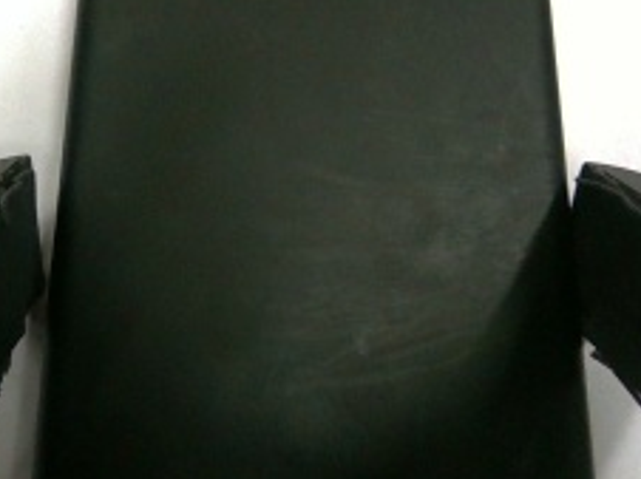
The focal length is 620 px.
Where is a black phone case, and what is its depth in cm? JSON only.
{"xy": [313, 307], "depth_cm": 8.7}
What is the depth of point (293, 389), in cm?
8.5
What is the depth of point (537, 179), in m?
0.090
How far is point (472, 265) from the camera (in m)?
0.088
